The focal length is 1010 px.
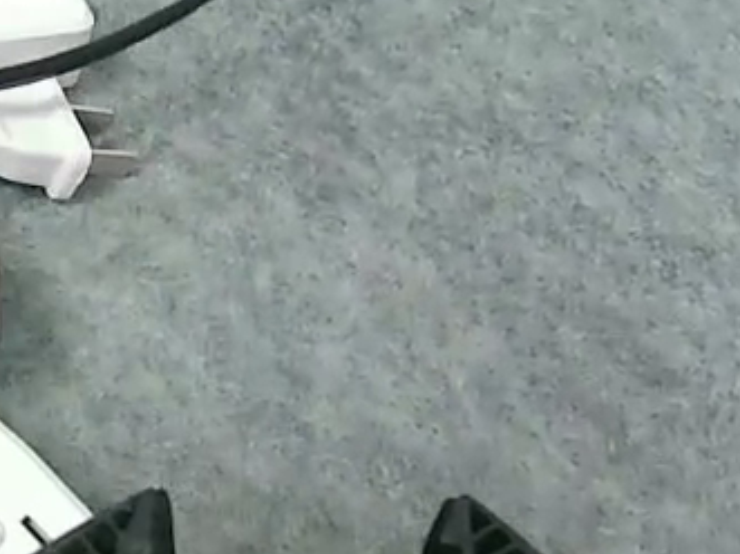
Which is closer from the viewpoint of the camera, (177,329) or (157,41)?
(177,329)

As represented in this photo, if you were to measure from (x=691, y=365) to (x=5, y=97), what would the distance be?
176 mm

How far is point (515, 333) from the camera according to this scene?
24.2cm

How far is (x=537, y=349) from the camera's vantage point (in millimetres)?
242

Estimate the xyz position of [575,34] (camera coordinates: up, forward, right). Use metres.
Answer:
(0.071, 0.309, 0.059)

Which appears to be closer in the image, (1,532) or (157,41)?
(1,532)

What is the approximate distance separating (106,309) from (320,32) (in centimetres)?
10.3

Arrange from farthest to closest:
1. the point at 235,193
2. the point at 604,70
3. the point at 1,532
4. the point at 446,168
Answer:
the point at 604,70 → the point at 446,168 → the point at 235,193 → the point at 1,532

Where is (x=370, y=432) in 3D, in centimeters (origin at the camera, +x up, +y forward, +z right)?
(-3.2, 21.0, 0.0)

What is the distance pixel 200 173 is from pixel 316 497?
0.251ft

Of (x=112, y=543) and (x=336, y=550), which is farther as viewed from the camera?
(x=336, y=550)

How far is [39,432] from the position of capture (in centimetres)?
17.8

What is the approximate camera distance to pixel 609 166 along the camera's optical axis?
0.286 meters

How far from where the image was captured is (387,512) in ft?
0.666

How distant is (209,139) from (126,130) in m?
0.019

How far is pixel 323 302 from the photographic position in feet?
0.725

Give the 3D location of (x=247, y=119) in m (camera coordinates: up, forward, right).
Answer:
(0.037, 0.237, -0.029)

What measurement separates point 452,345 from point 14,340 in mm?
98

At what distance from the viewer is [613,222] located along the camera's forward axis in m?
0.276

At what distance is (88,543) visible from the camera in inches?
4.43

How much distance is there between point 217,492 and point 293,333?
4.1cm

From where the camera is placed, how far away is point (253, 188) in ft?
0.748

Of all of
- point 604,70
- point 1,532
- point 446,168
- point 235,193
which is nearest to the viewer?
point 1,532
